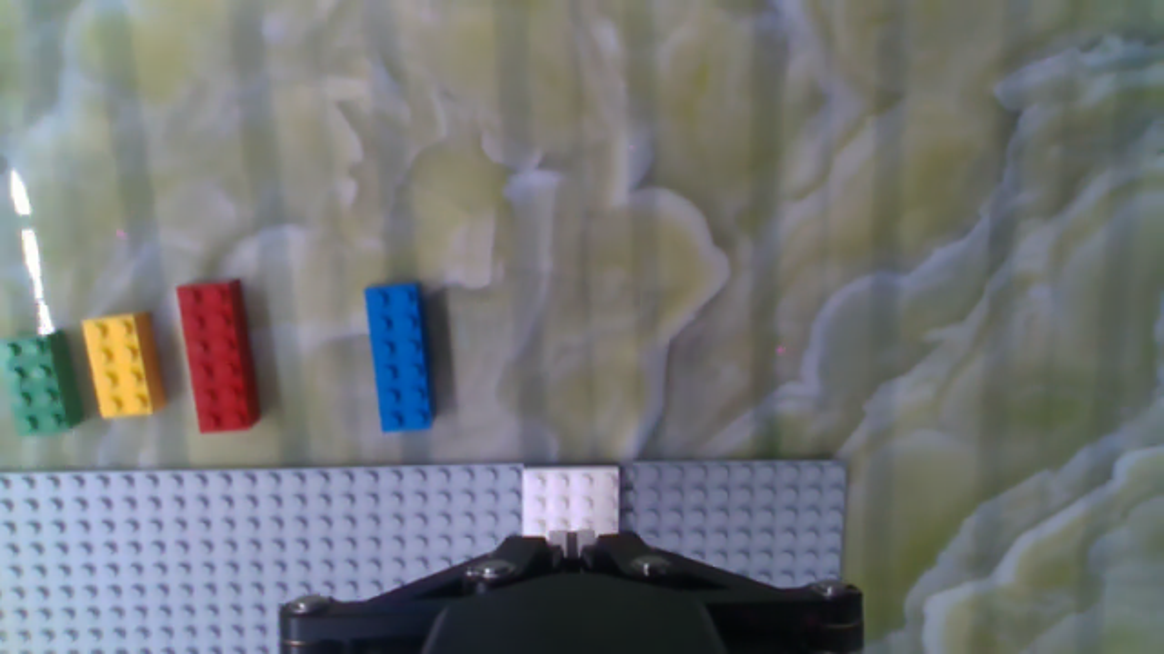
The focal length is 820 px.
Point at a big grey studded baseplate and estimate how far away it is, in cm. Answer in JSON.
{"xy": [741, 515], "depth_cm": 28.7}
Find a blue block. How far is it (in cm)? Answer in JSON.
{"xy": [393, 300], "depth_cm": 26.0}
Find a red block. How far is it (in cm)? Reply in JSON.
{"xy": [211, 307], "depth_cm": 25.8}
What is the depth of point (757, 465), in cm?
28.5
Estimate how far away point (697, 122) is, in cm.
26.3
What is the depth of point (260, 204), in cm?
26.2
